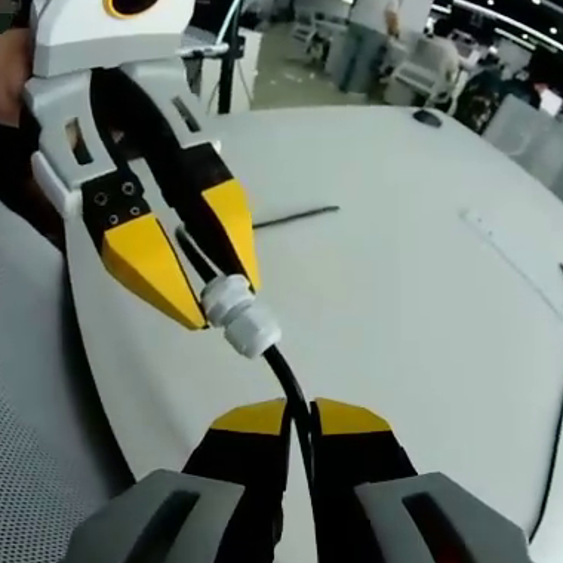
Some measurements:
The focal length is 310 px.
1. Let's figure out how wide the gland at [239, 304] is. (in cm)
1.7 centimeters
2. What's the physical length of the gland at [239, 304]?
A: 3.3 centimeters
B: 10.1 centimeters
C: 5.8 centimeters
A: 3.3 centimeters
